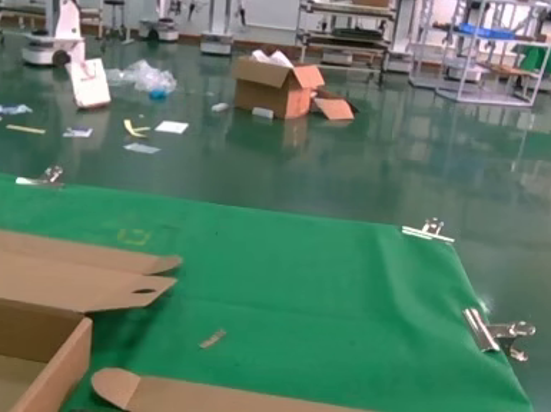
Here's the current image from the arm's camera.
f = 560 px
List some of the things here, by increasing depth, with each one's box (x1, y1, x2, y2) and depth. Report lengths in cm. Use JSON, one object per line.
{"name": "open brown cardboard box", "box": [232, 57, 323, 119], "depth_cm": 461.9}
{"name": "clear plastic bag", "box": [106, 60, 177, 94], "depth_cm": 517.6}

